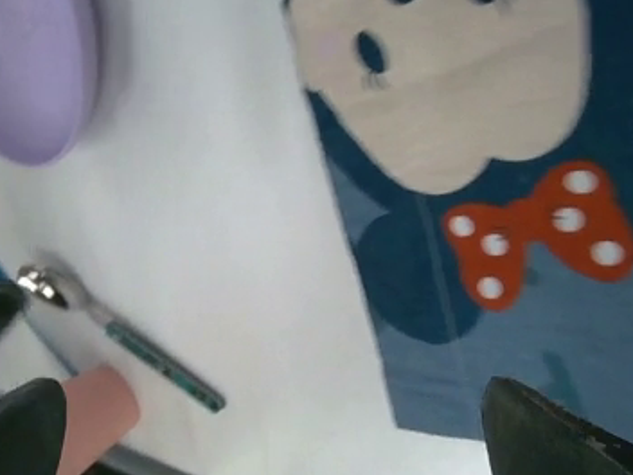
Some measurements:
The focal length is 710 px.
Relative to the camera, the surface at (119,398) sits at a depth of 56.1 cm.
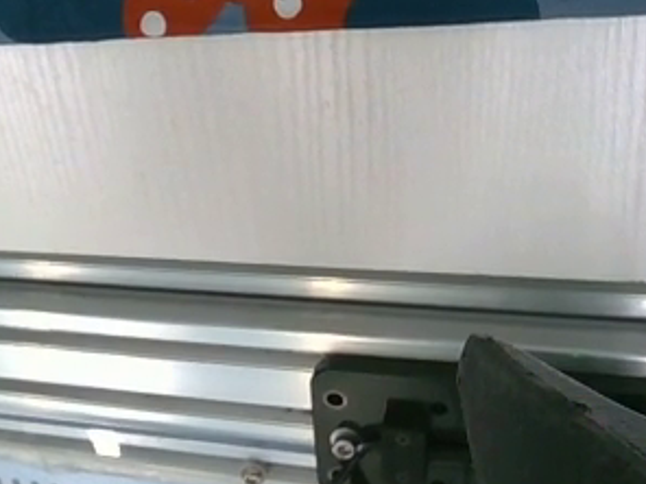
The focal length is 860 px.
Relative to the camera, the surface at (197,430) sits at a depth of 37.9 cm.
